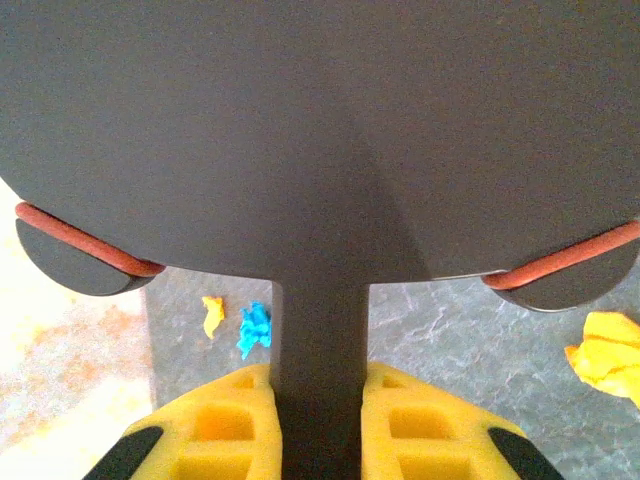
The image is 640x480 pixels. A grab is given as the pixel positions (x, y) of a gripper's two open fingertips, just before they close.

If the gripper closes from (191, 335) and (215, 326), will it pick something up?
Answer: No

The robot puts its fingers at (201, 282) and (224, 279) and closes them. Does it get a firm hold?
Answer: No

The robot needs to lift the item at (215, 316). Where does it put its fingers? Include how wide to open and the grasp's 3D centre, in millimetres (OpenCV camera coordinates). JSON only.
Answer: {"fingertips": [[209, 285], [228, 336]], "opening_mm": 72, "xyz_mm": [-131, 92, 485]}

